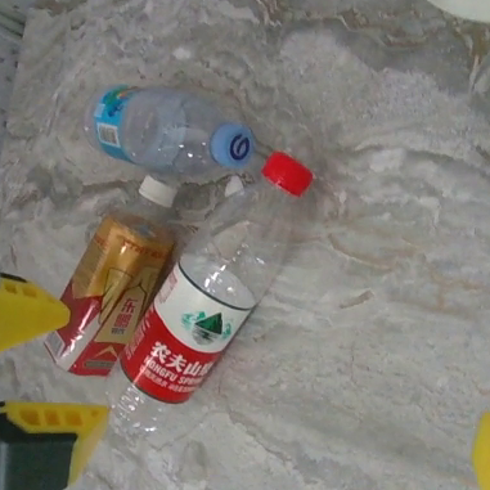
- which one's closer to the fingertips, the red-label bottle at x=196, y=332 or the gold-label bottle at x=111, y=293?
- the red-label bottle
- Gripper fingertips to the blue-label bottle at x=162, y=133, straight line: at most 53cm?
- yes
